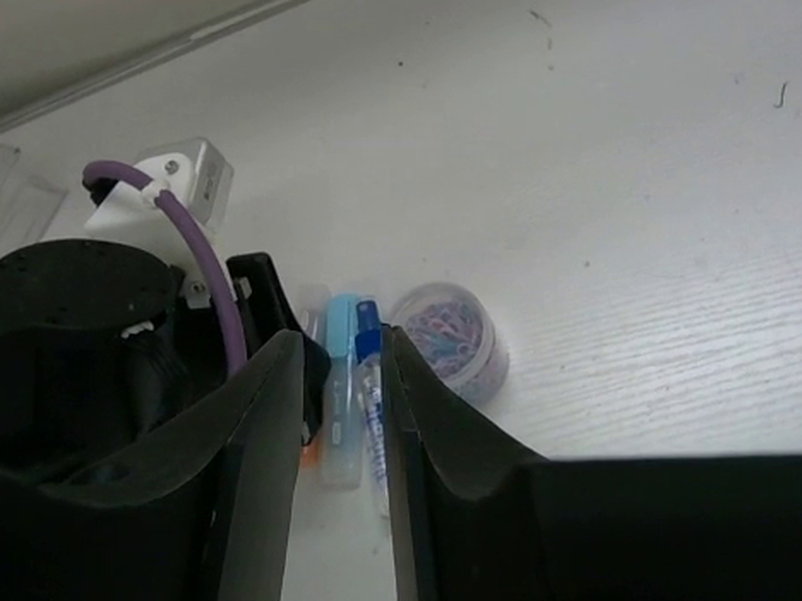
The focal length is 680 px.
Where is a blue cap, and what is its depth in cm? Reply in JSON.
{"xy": [367, 343], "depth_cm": 40.4}
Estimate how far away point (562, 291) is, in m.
0.395
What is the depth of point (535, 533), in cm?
3.5
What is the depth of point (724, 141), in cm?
39.8
